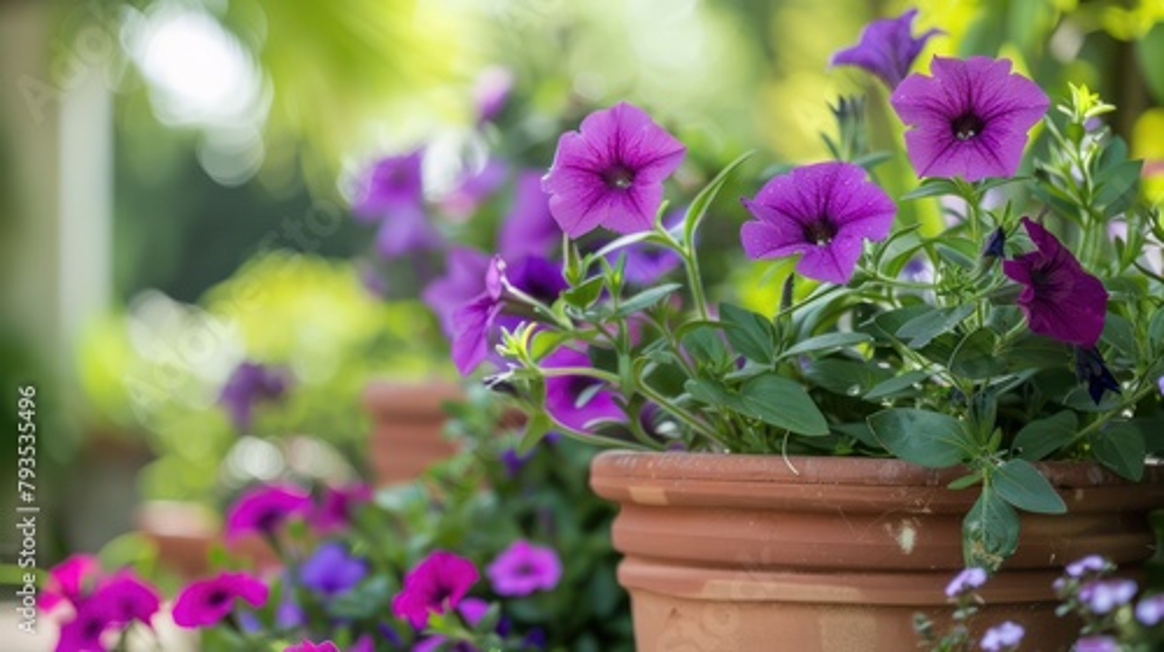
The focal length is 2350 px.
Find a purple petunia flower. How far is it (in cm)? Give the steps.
Position in the image: (967, 117)
Opposite edges: (904, 122), (1046, 108)
Span in pixels = √((1046 - 904)² + (122 - 108)²) = 143 px
Real span ≈ 6.1 cm
Distance from the camera = focal length × real span / span in pixels = 2350 × 6.1 / 143 = 100.2 cm
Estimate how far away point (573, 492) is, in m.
1.416
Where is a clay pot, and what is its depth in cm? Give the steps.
Position in the image: (408, 427)
Opposite edges: (389, 483), (420, 383)
Span in pixels = √((420 - 389)² + (483 - 383)²) = 105 px
Real span ≈ 8.0 cm
Distance from the camera = focal length × real span / span in pixels = 2350 × 8.0 / 105 = 179.0 cm
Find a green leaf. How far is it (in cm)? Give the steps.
Position in the image: (923, 436)
Opposite edges: (869, 422), (974, 450)
Span in pixels = √((974 - 869)² + (450 - 422)²) = 109 px
Real span ≈ 4.7 cm
Distance from the camera = focal length × real span / span in pixels = 2350 × 4.7 / 109 = 101.3 cm
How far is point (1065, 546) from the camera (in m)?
1.047
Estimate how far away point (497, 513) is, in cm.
140.4
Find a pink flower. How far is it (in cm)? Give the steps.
Position in the image: (217, 599)
Opposite edges: (173, 613), (266, 585)
Span in pixels = √((266 - 173)² + (613 - 585)²) = 97 px
Real span ≈ 5.3 cm
Distance from the camera = focal length × real span / span in pixels = 2350 × 5.3 / 97 = 128.4 cm
